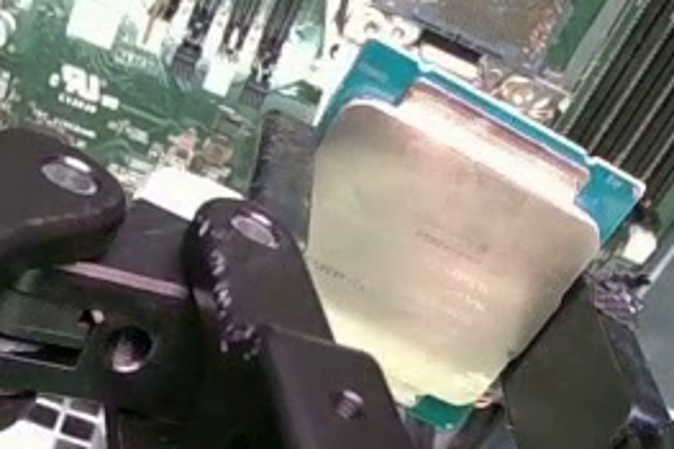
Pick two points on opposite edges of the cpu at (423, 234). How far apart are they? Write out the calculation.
True size ≈ 4.3 cm
Endpoints: (312, 169), (555, 311)
Apparent size = √((555 − 312)² + (311 − 169)²) = 281 px
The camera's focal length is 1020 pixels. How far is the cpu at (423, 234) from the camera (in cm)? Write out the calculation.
Distance = focal length × true size / apparent size = 1020 × 4.3 / 281 = 15.6 cm
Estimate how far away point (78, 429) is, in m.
0.35
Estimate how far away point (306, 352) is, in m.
0.09
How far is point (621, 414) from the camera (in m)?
0.13
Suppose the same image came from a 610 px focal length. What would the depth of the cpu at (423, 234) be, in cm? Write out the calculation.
Distance = focal length × true size / apparent size = 610 × 4.3 / 281 = 9.3 cm
